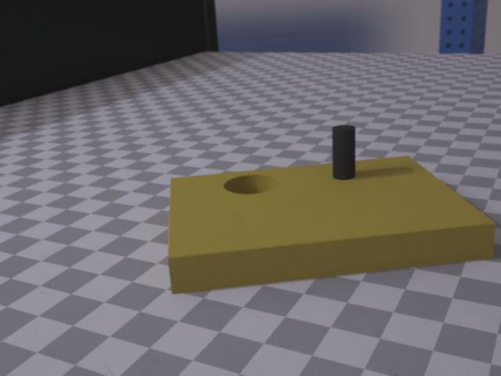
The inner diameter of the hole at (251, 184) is 35 millimetres.
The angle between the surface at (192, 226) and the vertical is 90 degrees.
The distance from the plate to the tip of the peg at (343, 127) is 32 millimetres.
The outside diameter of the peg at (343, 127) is 14 millimetres.
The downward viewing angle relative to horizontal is 20 degrees.
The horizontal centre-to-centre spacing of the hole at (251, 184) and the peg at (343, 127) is 59 millimetres.
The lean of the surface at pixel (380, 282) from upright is 90 degrees.
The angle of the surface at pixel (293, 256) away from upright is 0 degrees.
